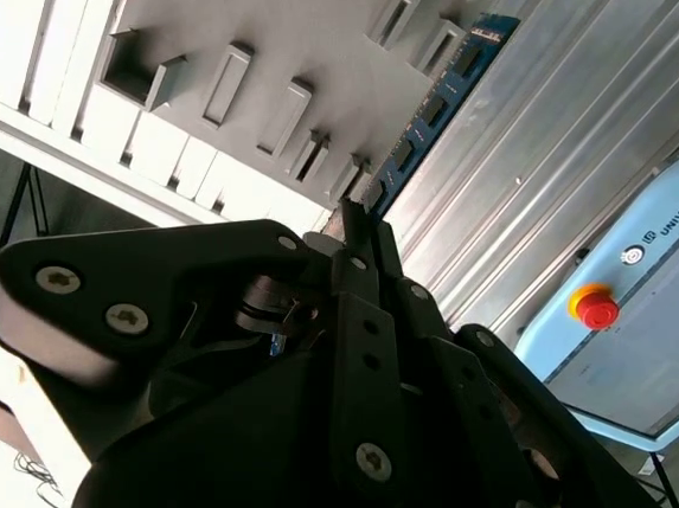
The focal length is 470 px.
<question>Point to a pale blue pendant, then give the depth in centimeters.</question>
<answer>(631, 308), 39.5 centimetres</answer>
<question>Can the camera see the grey fixture plate right now? True or false?</question>
<answer>true</answer>
<question>Measure the width of the red stop button from the image. Answer in centimeters.</question>
<answer>about 3.3 centimetres</answer>
<question>What's the camera depth reading for the ribbed desk at pixel (542, 141) in centimeters?</question>
<answer>about 35.8 centimetres</answer>
